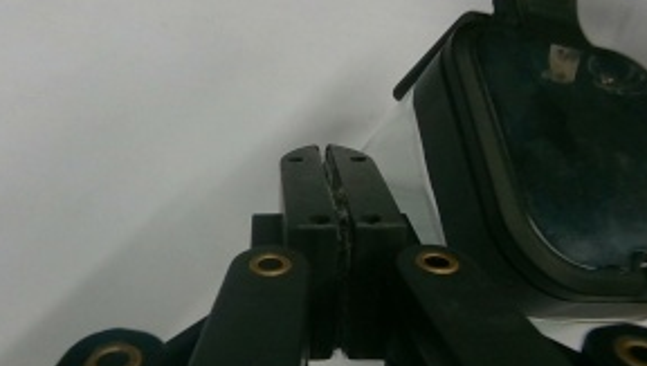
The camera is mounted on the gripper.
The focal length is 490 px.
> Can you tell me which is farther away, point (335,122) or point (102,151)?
Between point (335,122) and point (102,151), the more distant from the lens is point (335,122).
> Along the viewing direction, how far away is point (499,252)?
The z-distance from the camera to point (499,252) is 106 millimeters.
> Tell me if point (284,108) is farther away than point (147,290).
yes
